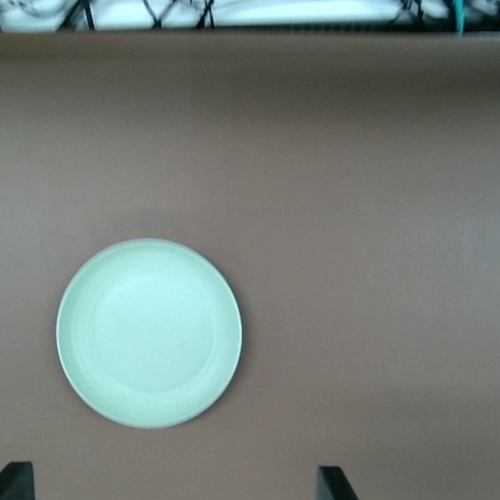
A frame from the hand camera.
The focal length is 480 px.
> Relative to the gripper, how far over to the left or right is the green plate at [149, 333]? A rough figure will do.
left 6 centimeters
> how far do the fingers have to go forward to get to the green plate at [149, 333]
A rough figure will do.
44 centimeters
